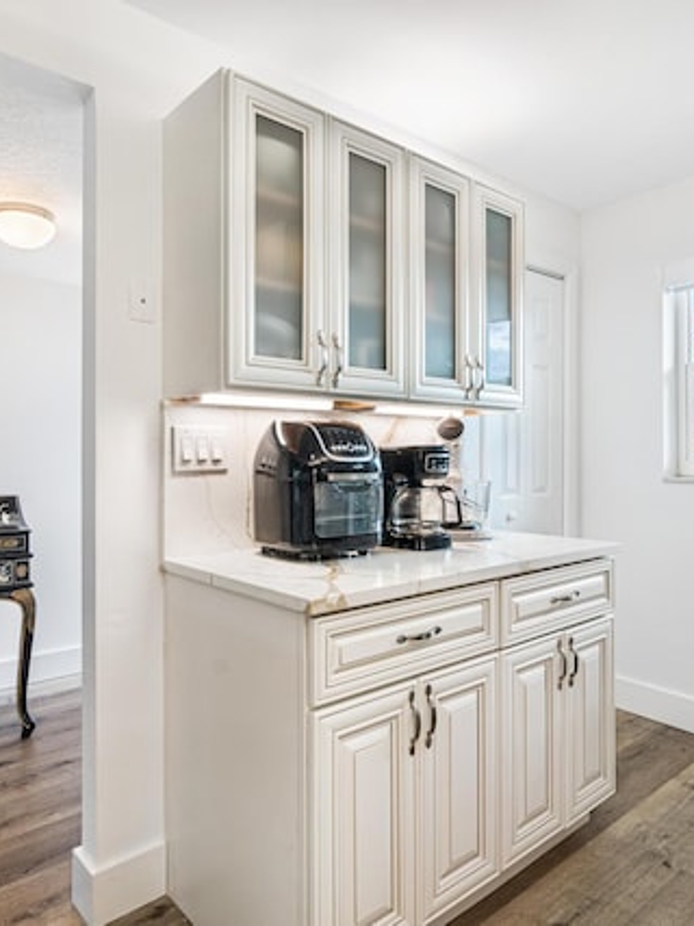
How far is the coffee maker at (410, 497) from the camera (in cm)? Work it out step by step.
Edge pixels: (421, 445), (421, 550)
Physical span ≈ 33.9 cm
Span in the image = 550 - 445 = 105 px
Focal length ≈ 630 px
Depth = focal length · physical span / span in the image = 630 · 33.9 / 105 = 203.4 cm
